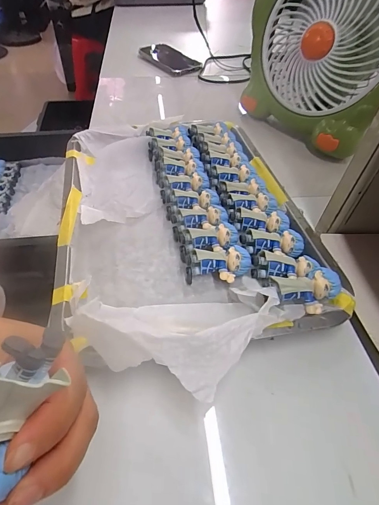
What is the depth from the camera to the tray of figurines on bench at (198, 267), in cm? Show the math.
Opposite edges: (51, 295), (352, 293)
Actual size parallel to the image plane ≈ 32.9 cm
Apparent size = √((352 - 51)² + (295 - 293)²) = 301 px
Focal length ≈ 300 px
Depth = focal length × actual size / apparent size = 300 × 32.9 / 301 = 32.8 cm
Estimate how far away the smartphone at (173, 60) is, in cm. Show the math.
Opposite edges: (143, 46), (192, 73)
Actual size parallel to the image plane ≈ 13.1 cm
Apparent size = √((192 - 143)² + (73 - 46)²) = 56 px
Depth = focal length × actual size / apparent size = 300 × 13.1 / 56 = 70.2 cm
